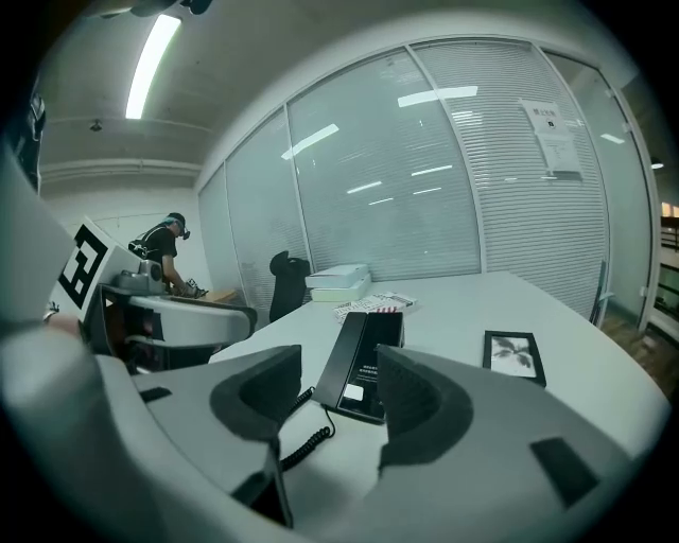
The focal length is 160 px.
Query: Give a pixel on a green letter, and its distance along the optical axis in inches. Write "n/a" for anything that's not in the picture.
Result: n/a
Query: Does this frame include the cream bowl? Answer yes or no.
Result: no
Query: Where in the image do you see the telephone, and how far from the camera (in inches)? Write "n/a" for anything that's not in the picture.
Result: (366,361), 9 in
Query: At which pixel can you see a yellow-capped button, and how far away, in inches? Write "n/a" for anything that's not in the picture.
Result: n/a
